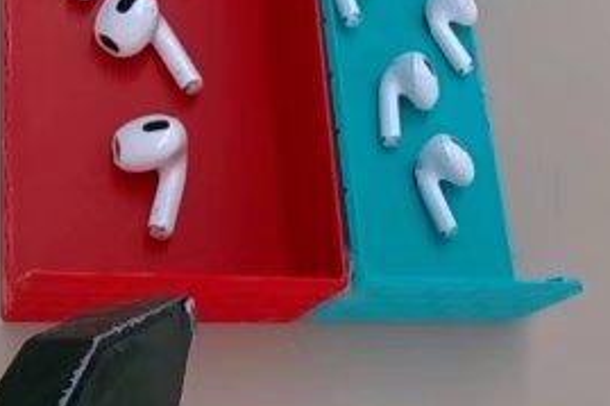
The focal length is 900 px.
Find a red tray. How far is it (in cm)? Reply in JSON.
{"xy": [162, 75], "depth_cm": 24.3}
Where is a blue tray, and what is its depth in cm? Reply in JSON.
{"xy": [404, 241], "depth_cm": 26.9}
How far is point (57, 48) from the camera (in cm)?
23.1
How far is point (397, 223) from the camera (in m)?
0.27
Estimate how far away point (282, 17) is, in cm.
25.8
